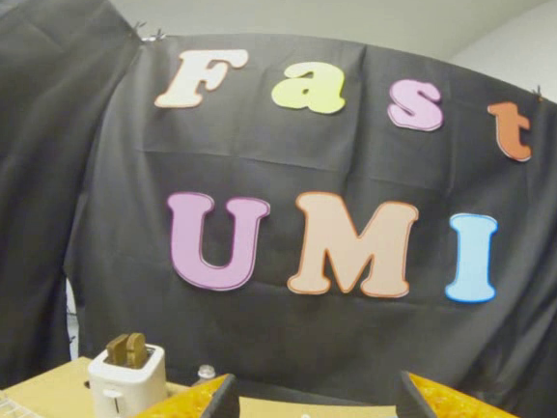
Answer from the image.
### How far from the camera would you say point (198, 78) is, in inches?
41.7 in from the camera.

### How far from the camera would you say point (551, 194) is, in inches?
31.9 in from the camera.

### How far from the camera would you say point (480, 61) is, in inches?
71.1 in from the camera.

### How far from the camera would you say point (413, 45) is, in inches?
87.2 in from the camera.

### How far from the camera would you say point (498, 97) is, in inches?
37.8 in from the camera.

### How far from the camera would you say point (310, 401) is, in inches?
28.9 in from the camera.

